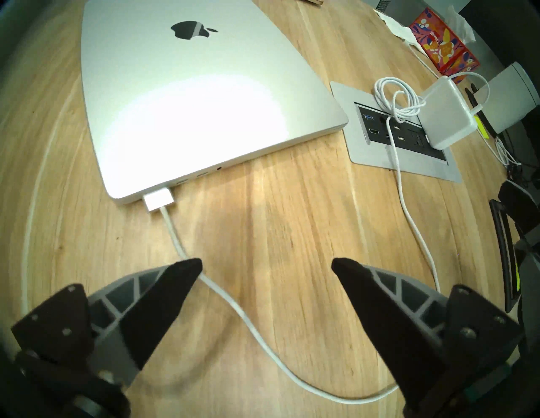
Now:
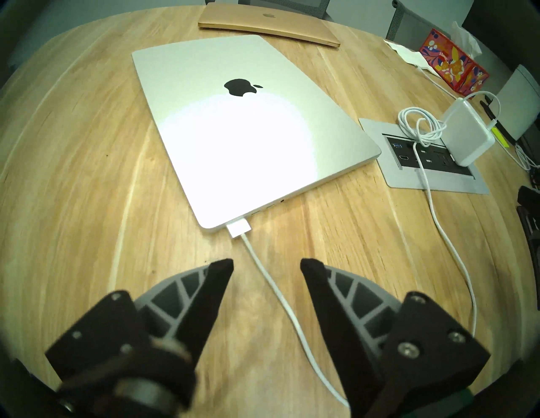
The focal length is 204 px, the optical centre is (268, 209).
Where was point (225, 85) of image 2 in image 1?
[173, 27]
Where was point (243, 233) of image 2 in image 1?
[163, 206]
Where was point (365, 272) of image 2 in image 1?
[309, 256]
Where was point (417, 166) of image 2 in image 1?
[388, 143]
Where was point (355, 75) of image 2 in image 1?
[334, 35]
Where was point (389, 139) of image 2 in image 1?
[361, 109]
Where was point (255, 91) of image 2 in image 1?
[207, 35]
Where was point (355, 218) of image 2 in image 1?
[307, 195]
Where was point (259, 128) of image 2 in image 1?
[203, 77]
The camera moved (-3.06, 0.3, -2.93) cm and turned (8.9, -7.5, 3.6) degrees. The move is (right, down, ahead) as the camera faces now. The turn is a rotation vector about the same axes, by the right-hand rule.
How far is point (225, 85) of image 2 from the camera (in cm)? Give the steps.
Same point in image 1: (173, 27)
Lens distortion: too large to triangulate
Depth by eye ≈ 24.0 cm
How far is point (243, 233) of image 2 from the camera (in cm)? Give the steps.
Same point in image 1: (163, 206)
Lens distortion: small
Corrected for the turn = (163, 206) rotated by (-8.9, 7.5, -3.6) degrees = (195, 243)
Shift in x = 195 - 243 = -48 px
Pixels from centre = 195 - 268 = -73 px
Depth = (focal length · move right - pixels from centre · move ahead) / shift = (204 · (-3.06) - (-73) · (-2.93)) / (-48) = (-624.24 - 213.89) / (-48) = -838.13 / (-48) = 17.5 cm
